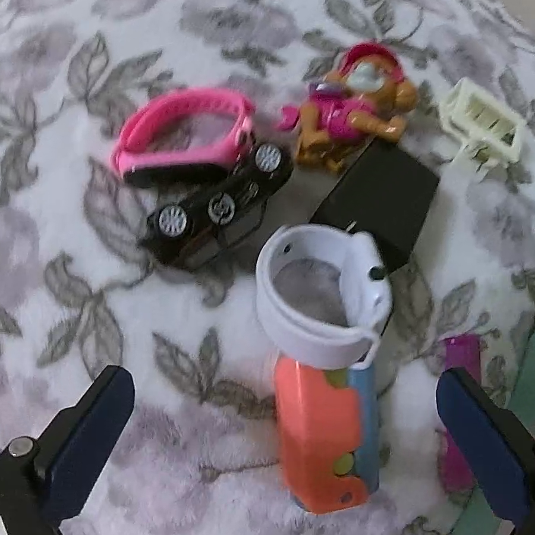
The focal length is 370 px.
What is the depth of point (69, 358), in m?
0.13
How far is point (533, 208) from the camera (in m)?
0.20
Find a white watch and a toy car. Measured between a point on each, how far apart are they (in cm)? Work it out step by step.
White watch: pixel (318, 344), depth: about 11.7 cm
Toy car: pixel (183, 226), depth: about 12.5 cm
Gap across the image: about 6.1 cm
Depth gap = 12.5 - 11.7 = 0.8 cm
Straight-line distance = sqrt(gap across the image^2 + depth gap^2) = sqrt(6.1^2 + 0.8^2) = 6.2 cm
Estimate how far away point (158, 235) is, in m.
0.12
